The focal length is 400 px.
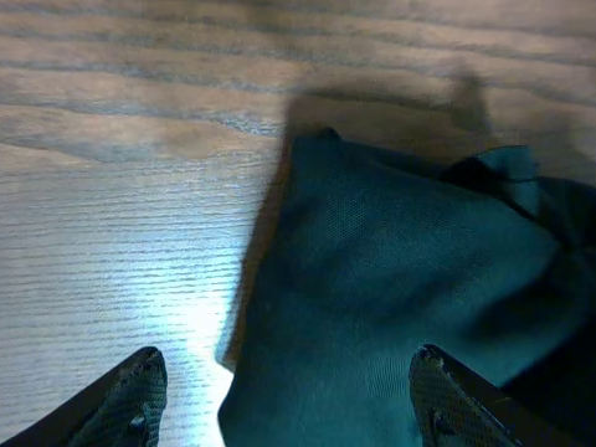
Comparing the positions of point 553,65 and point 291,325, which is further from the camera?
point 553,65

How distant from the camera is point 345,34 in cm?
17.7

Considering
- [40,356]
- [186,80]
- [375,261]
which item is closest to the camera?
[375,261]

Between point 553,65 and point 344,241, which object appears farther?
point 553,65

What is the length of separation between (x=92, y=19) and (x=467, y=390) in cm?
18.1

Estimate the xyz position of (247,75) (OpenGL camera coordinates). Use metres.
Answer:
(-0.022, 0.064, -0.175)

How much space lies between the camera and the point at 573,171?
21.5 centimetres

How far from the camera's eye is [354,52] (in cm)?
18.0

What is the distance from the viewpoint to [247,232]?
193 mm

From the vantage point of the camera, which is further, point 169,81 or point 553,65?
point 553,65

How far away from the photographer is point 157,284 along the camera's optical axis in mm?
193

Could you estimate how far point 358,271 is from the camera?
15.2cm

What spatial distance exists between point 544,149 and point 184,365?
0.216m

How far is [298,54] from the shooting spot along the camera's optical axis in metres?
0.176

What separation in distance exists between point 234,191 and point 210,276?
0.044 metres

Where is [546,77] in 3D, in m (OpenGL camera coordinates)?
(0.121, 0.071, -0.198)

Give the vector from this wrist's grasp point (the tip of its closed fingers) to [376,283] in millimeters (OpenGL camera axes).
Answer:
(32, 11, -56)

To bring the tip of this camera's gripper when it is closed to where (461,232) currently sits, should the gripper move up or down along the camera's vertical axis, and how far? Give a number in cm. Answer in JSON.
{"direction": "up", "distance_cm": 3.1}

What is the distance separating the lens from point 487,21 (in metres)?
0.186

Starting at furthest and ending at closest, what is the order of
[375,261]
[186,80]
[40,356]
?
[40,356], [186,80], [375,261]

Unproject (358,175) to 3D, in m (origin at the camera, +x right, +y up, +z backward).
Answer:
(0.023, 0.018, -0.156)

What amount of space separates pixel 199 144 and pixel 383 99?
0.284 feet

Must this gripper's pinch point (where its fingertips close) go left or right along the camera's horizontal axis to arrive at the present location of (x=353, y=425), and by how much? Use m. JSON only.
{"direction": "right", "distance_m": 0.024}

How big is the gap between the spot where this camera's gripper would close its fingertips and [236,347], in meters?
0.122

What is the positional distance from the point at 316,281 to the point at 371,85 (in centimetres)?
9.4

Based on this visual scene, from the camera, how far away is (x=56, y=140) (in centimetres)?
16.9

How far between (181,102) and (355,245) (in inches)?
3.79
